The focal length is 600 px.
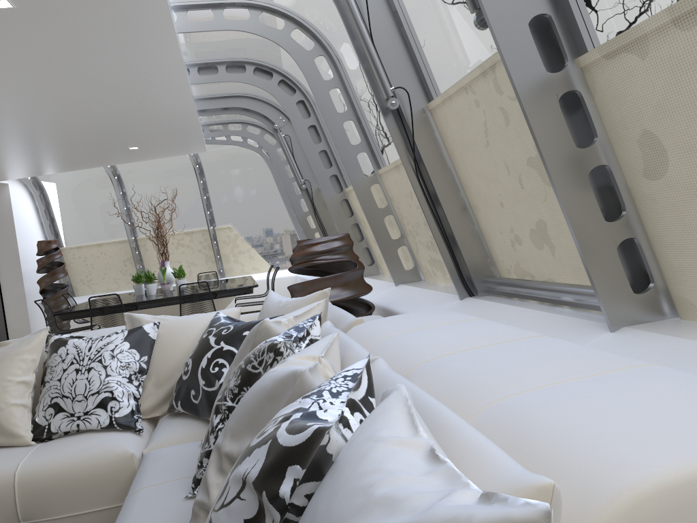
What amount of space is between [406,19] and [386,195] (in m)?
1.92

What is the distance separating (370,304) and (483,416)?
343 cm

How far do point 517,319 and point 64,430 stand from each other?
84.3 inches

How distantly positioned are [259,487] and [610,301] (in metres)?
1.72

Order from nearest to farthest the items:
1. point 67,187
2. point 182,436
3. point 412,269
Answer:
point 182,436 → point 412,269 → point 67,187

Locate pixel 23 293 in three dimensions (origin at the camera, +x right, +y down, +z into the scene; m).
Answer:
(-5.72, 0.57, 10.62)

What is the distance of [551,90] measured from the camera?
220 centimetres

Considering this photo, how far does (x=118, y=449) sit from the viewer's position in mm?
2462

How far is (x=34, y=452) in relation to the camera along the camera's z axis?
2.53 meters

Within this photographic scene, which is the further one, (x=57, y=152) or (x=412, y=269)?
(x=57, y=152)

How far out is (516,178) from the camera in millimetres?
2966

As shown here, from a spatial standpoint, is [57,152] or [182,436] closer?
[182,436]

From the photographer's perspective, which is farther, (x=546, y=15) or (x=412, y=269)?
(x=412, y=269)

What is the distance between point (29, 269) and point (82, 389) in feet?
30.6

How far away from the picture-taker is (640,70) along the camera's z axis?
1.92 m

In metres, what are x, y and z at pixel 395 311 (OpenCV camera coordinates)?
(0.34, 0.37, 4.41)

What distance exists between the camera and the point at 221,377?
101 inches

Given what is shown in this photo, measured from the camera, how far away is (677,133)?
1889 millimetres

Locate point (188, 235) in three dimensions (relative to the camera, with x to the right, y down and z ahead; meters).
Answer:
(-3.09, -0.50, 11.62)

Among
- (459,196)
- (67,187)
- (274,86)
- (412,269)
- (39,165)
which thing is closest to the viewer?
(459,196)

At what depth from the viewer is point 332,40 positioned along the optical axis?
4958 mm

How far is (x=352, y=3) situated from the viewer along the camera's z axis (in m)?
3.49

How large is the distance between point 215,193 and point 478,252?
8.49m
